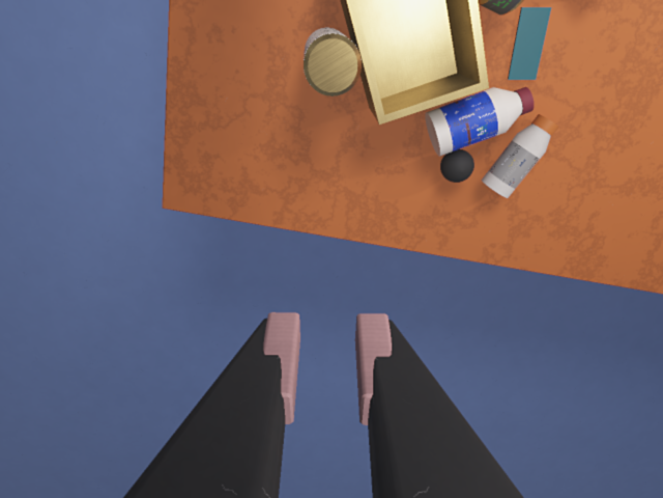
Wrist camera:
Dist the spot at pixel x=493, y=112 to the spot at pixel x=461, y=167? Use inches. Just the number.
2.9
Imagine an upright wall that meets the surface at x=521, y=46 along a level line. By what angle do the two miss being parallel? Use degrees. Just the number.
90
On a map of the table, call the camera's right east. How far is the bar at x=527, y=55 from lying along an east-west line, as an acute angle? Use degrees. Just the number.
90
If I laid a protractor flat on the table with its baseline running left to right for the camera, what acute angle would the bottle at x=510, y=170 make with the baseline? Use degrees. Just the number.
60
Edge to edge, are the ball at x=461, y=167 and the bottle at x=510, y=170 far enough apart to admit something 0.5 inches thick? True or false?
True
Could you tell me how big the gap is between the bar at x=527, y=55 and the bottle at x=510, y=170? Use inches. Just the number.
1.6
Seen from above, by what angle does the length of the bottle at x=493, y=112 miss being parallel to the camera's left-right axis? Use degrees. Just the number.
20
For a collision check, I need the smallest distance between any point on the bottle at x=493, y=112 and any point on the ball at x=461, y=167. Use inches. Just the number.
0.2
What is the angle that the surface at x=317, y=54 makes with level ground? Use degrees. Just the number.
1
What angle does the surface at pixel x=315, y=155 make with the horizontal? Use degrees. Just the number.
0
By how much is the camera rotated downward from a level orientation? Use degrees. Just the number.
61
